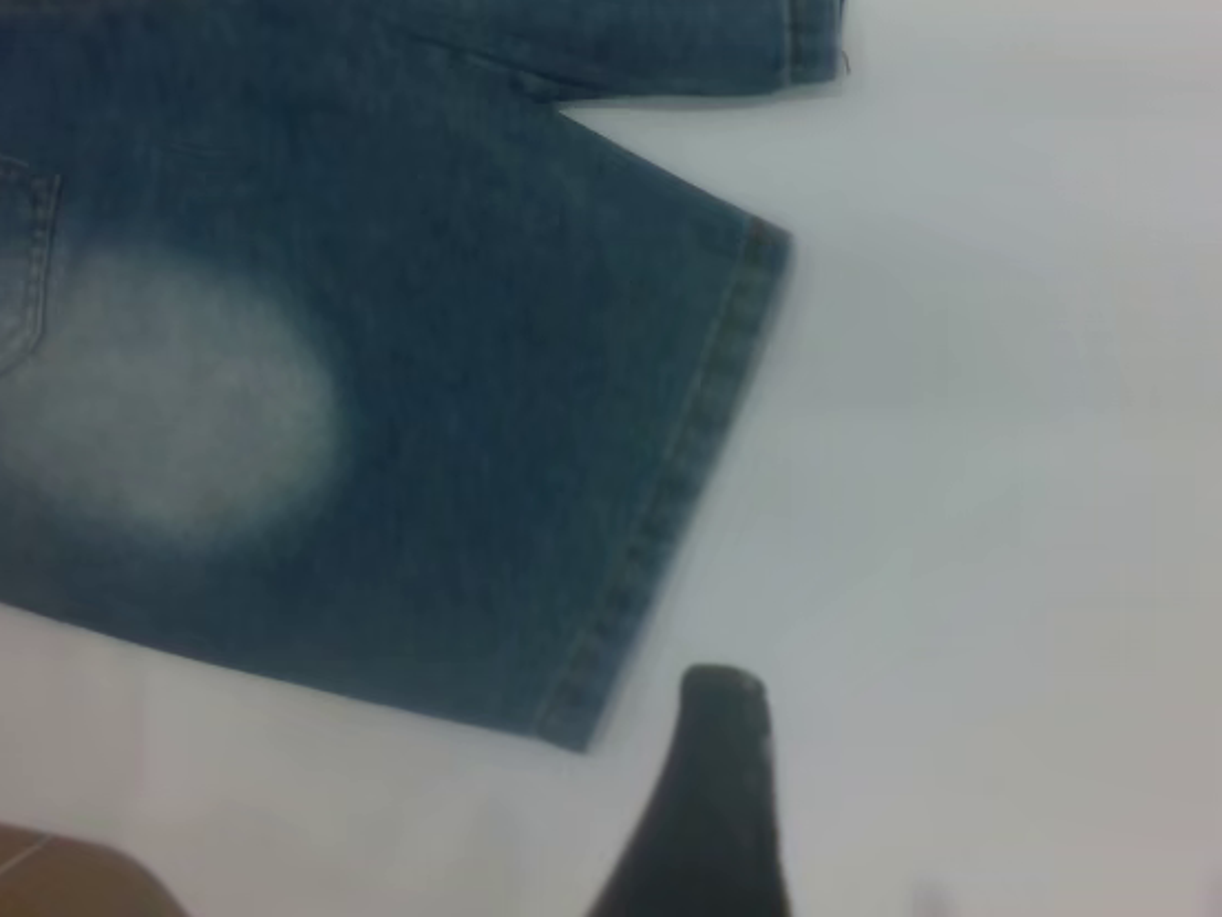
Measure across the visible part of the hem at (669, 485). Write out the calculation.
Actual span ~ 18.1 cm
Edge pixels: (557, 743), (781, 231)
Apparent span = sqrt((781 - 557)**2 + (743 - 231)**2) = 559 px
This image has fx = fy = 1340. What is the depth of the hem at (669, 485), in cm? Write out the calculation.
Distance from the camera = focal length * actual span / apparent span = 1340 * 18.1 / 559 = 43.4 cm
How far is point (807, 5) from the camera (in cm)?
48.0
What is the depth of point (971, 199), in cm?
44.5
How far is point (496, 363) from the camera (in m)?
0.451
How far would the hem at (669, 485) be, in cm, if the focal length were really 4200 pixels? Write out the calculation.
Distance from the camera = focal length * actual span / apparent span = 4200 * 18.1 / 559 = 136.0 cm
